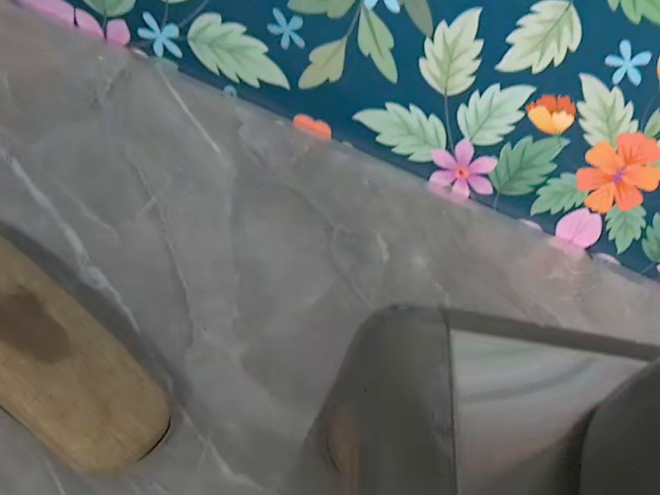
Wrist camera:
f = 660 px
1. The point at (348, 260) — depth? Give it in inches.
The camera sees the point at (348, 260) at a depth of 21 in.
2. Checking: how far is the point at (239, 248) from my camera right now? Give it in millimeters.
The range from the camera to the point at (239, 248) is 507 mm.
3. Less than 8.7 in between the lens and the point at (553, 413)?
yep
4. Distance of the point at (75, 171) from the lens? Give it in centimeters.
In camera coordinates, the point at (75, 171) has a depth of 52 cm.
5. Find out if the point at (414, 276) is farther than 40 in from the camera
nope
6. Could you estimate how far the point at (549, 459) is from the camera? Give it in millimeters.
The point at (549, 459) has a depth from the camera of 140 mm.
